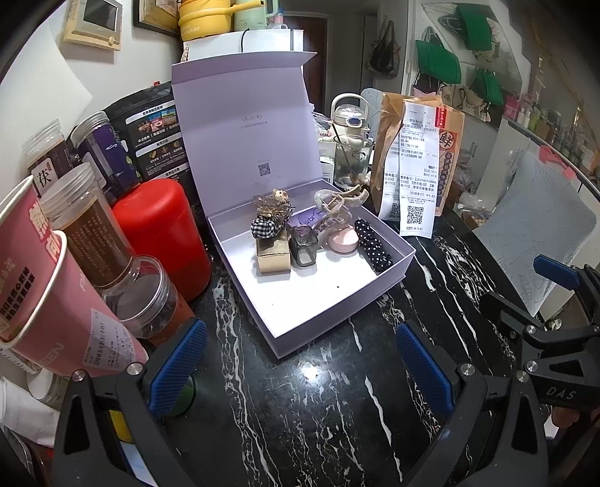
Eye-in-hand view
Q1. Tell me if point (319, 105) is nearer to the camera than 57 inches. (yes/no)
A1. no

Q2. Along the viewing direction, how far away is point (476, 330)? Measure in inches. Tell me briefly.
A2. The camera is 10.0 inches from point (476, 330).

Q3. In this picture, how far from the camera is point (114, 336)? Measure in inches. Tell me briefly.
A3. Point (114, 336) sits about 4.4 inches away.

Q4. Of point (437, 124) and point (354, 362), which has the smaller depth? Tell me briefly.
A4. That's point (354, 362).

Q5. What is the distance between the camera and point (430, 220)? Measure in inches. Tell me briefly.
A5. Roughly 14.5 inches.

